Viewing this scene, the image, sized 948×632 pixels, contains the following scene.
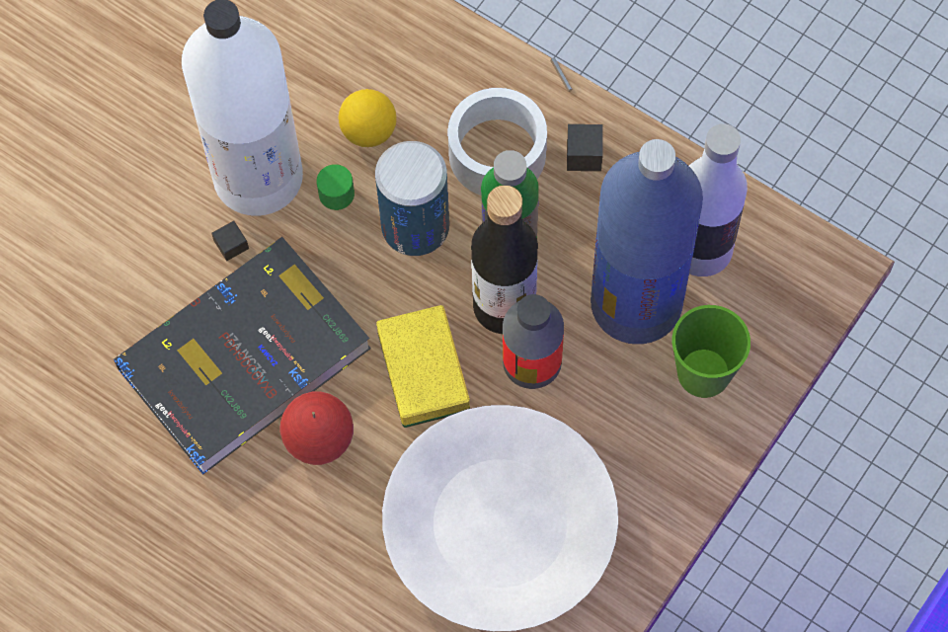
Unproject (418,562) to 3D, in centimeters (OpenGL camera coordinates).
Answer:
(-5.0, -22.3, -203.4)

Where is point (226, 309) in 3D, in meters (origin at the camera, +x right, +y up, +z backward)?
(-0.233, 0.006, -2.117)

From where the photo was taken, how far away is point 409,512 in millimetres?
2053

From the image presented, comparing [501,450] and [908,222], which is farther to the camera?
[908,222]

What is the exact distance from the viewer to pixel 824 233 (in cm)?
216.9

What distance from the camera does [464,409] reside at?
6.868 feet

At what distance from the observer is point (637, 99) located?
3.275 m

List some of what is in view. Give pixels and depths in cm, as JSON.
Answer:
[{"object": "plate", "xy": [500, 517], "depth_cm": 206.0}, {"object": "cube", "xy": [585, 147], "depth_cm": 217.0}]

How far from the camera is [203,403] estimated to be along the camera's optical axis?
2082mm

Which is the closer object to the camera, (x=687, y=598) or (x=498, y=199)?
(x=498, y=199)

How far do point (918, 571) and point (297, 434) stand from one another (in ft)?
4.081

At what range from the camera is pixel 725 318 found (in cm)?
206.3

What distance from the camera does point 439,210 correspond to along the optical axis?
6.871ft

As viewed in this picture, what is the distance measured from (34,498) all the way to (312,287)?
323 millimetres

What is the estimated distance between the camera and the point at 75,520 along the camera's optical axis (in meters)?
2.068

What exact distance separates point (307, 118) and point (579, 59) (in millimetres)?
1139

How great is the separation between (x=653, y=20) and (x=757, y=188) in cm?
117.9
